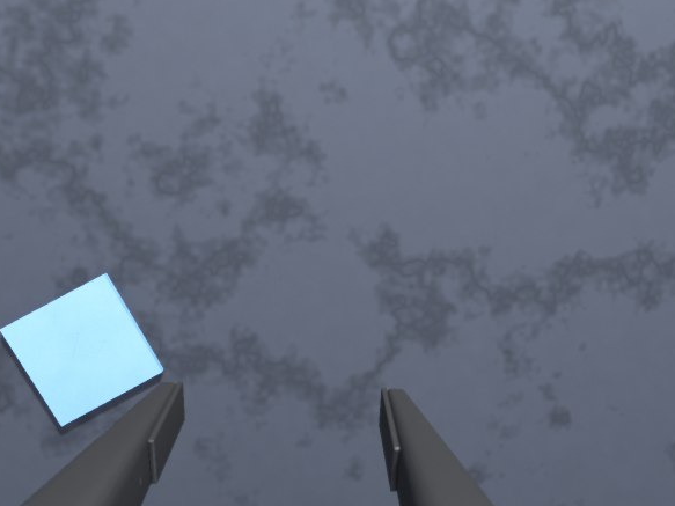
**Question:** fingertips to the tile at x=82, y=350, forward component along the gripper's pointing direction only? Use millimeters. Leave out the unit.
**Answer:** 67

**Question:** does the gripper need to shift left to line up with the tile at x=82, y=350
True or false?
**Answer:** true

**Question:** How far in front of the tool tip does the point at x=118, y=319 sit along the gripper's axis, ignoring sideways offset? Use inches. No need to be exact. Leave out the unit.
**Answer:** 3

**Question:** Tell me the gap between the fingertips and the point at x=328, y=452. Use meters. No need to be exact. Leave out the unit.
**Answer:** 0.10

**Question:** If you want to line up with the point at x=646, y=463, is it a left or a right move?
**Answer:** right

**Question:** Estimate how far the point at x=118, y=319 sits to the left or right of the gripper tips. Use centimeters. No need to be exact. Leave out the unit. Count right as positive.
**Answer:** -8

